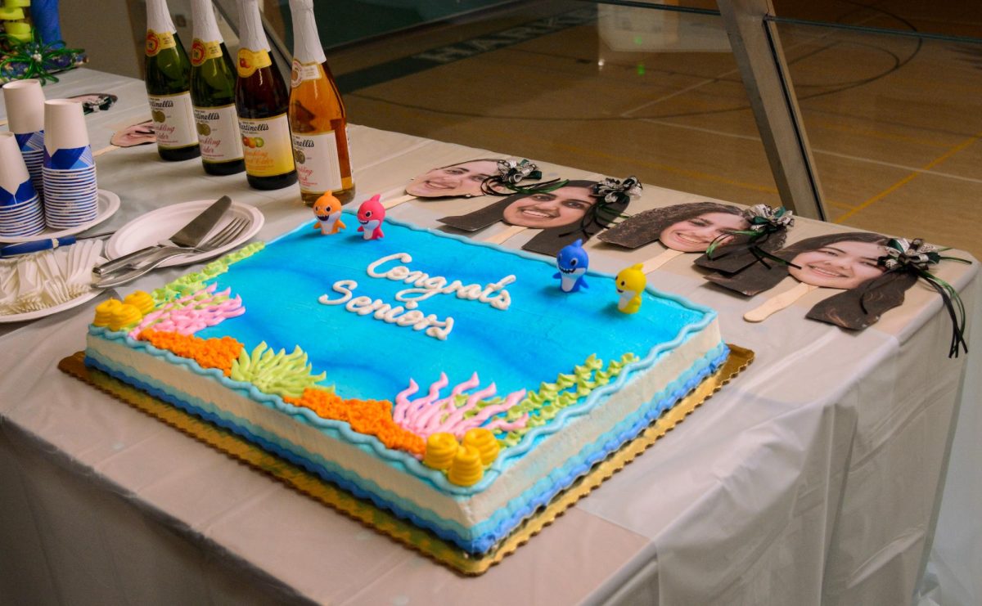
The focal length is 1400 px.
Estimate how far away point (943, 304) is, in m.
1.736
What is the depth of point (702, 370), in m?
1.593
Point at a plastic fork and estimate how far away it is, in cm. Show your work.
Pixel: (177, 252)
Edges: (95, 285), (249, 225)
Span in the image = sqrt((249 - 95)^2 + (285 - 225)^2) = 165 px
Physical span: about 23.4 cm
Distance = focal length * physical span / span in the image = 1400 * 23.4 / 165 = 198.5 cm
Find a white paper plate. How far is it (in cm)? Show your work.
Pixel: (175, 222)
Edges: (106, 243), (263, 217)
Span in the image = sqrt((263 - 106)^2 + (243 - 217)^2) = 159 px
Physical span: about 23.5 cm
Distance = focal length * physical span / span in the image = 1400 * 23.5 / 159 = 206.9 cm
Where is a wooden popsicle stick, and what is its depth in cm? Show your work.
Pixel: (777, 302)
Edges: (743, 319), (817, 286)
Span in the image = sqrt((817 - 743)^2 + (319 - 286)^2) = 81 px
Physical span: about 10.1 cm
Distance = focal length * physical span / span in the image = 1400 * 10.1 / 81 = 174.6 cm
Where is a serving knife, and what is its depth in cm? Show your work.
Pixel: (176, 240)
Edges: (96, 275), (231, 205)
Span in the image = sqrt((231 - 96)^2 + (275 - 205)^2) = 152 px
Physical span: about 21.7 cm
Distance = focal length * physical span / span in the image = 1400 * 21.7 / 152 = 199.9 cm
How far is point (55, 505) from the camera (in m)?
1.635
